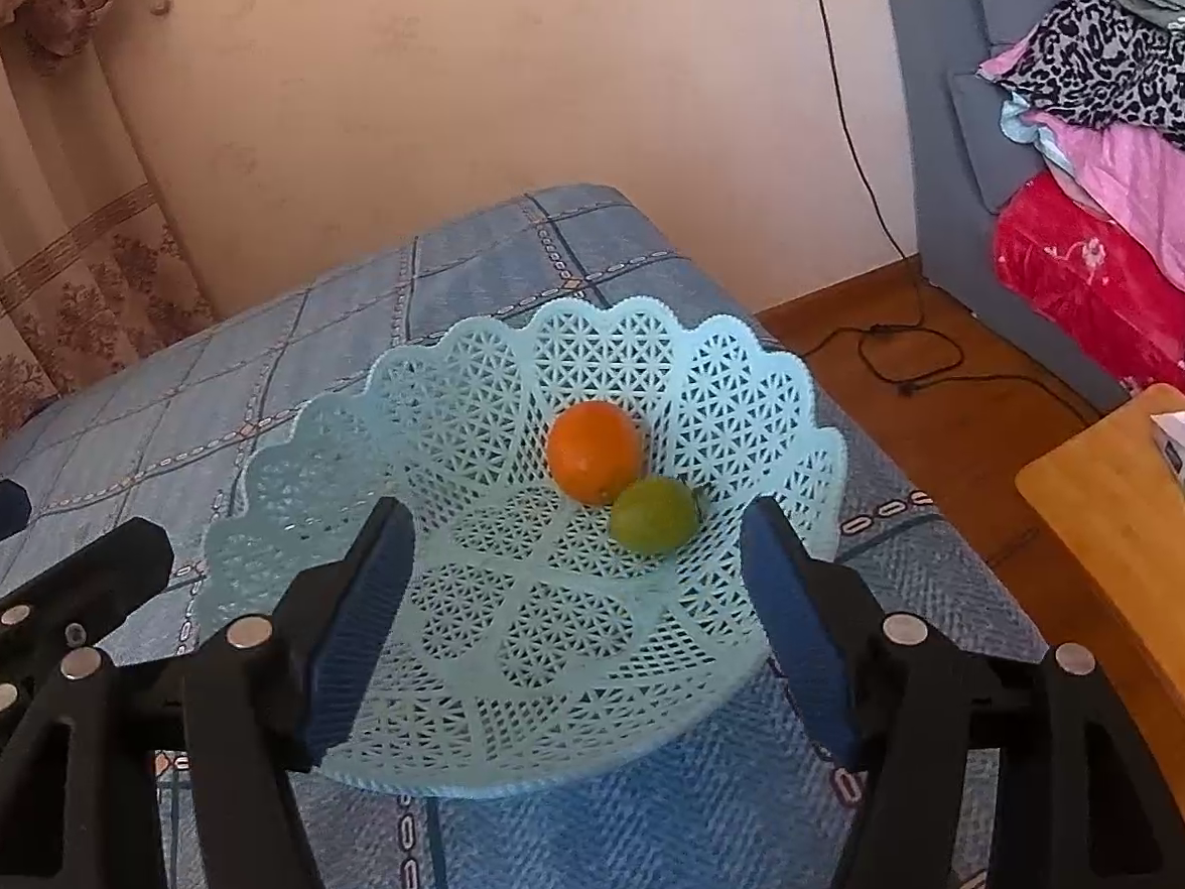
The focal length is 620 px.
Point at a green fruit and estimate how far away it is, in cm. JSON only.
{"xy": [654, 514], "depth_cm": 19.9}
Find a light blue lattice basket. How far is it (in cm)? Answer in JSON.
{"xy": [477, 640], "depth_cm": 19.9}
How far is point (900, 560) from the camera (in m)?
0.178
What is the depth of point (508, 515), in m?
0.246
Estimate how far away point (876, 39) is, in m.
1.202
